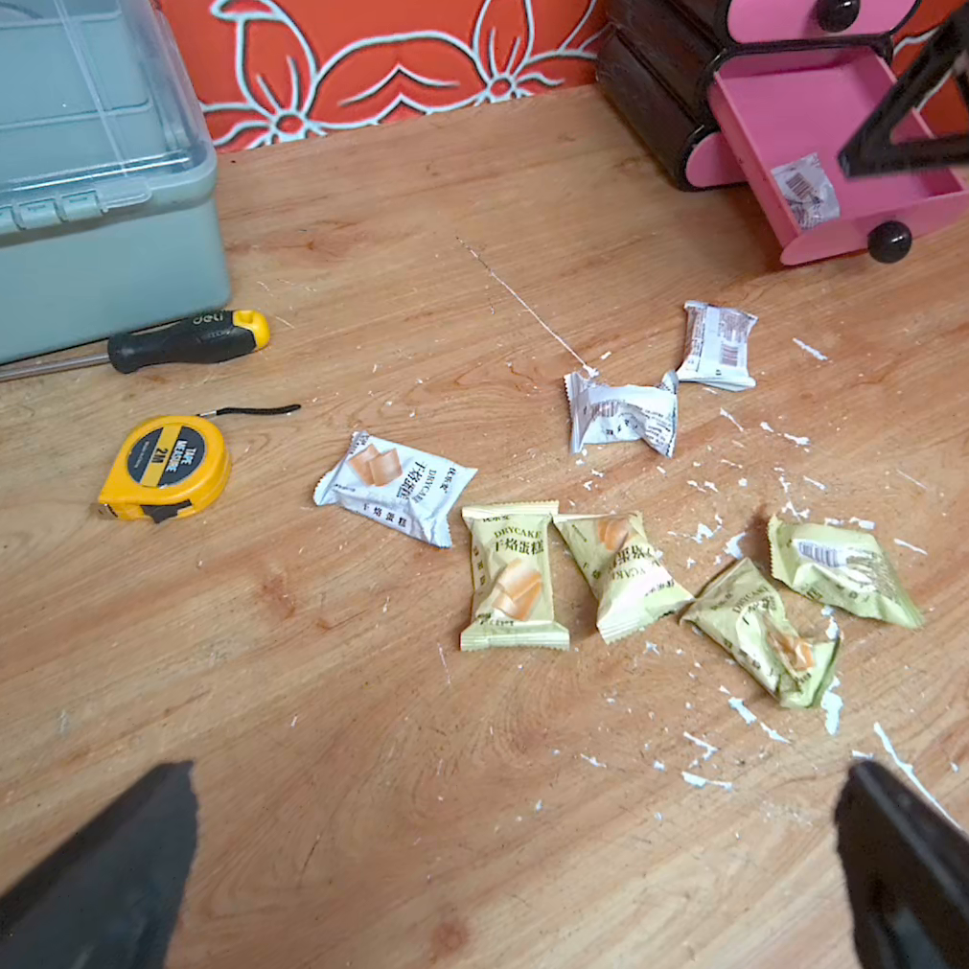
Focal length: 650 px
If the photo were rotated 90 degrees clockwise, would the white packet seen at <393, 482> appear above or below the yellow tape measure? below
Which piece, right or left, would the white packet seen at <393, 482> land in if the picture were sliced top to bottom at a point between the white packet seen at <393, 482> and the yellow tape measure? right
